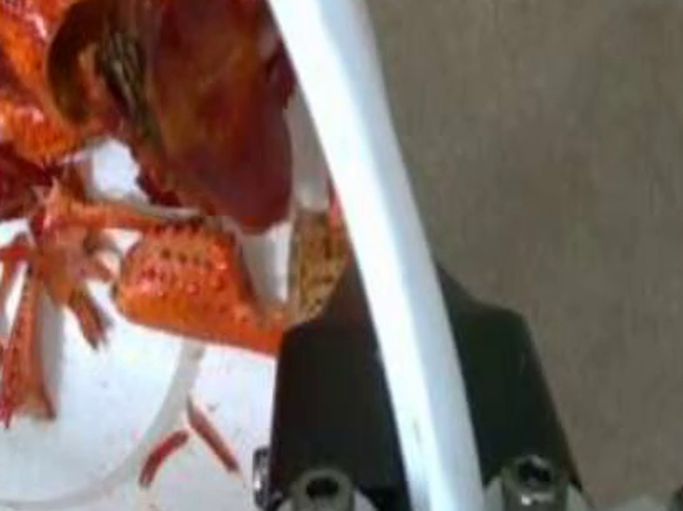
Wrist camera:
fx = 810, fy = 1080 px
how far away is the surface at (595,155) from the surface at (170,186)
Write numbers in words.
six hundred fifteen millimetres
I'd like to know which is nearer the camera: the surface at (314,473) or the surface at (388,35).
the surface at (314,473)
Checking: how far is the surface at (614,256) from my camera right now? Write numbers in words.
seven hundred thirty-five millimetres
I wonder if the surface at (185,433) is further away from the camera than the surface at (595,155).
no
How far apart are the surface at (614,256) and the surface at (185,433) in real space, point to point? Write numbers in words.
six hundred twenty millimetres
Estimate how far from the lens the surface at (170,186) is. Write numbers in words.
one hundred sixty millimetres
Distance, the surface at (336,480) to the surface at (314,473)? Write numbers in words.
three millimetres
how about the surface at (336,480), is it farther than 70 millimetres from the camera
yes
